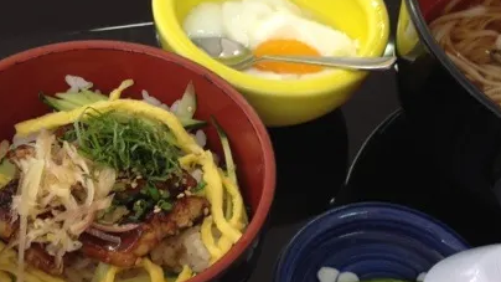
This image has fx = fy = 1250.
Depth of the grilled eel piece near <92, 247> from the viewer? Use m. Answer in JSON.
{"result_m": 0.469}
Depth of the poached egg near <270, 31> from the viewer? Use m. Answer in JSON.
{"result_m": 0.579}
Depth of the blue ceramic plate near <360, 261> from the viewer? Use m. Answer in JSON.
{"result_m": 0.524}
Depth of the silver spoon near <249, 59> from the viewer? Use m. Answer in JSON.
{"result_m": 0.569}
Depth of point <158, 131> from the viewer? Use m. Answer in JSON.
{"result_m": 0.505}
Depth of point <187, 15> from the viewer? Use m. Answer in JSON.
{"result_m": 0.580}
